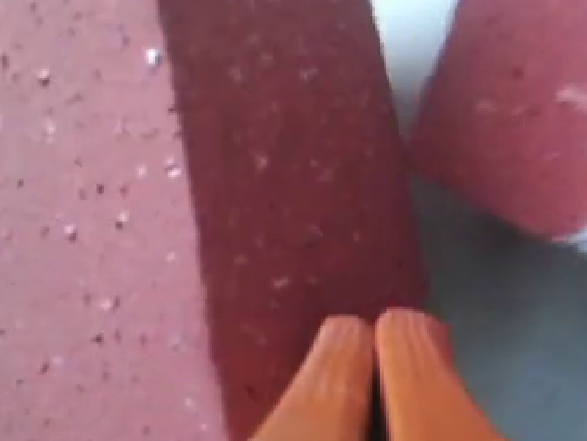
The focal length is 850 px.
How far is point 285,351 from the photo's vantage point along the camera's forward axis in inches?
4.80

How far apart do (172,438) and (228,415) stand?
0.44 inches

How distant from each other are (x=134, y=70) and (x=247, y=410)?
0.155 feet

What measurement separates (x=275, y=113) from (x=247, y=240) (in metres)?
0.019

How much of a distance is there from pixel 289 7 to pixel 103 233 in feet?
0.140

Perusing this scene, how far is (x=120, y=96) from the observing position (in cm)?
11.7

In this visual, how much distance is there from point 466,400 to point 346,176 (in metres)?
0.050

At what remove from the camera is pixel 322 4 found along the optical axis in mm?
133

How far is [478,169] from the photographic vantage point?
0.466 feet

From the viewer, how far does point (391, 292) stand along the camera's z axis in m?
0.140

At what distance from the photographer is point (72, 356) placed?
0.437 ft

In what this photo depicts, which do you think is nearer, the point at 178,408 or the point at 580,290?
the point at 178,408

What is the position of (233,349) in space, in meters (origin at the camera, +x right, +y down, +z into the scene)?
(-0.008, 0.017, 0.116)

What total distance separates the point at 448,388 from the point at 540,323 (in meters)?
0.101

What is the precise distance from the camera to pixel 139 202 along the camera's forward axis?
11.8cm

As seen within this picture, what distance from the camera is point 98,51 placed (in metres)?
0.119

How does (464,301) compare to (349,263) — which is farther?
(464,301)

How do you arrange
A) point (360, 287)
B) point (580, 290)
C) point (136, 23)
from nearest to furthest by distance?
point (136, 23) → point (360, 287) → point (580, 290)

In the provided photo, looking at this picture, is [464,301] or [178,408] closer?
[178,408]

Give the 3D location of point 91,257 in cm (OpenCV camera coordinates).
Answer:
(-2.8, 0.5, 12.6)

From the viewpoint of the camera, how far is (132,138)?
117 millimetres

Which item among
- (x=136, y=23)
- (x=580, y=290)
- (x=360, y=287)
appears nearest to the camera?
(x=136, y=23)

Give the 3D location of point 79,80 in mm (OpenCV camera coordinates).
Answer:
(-30, -20, 122)
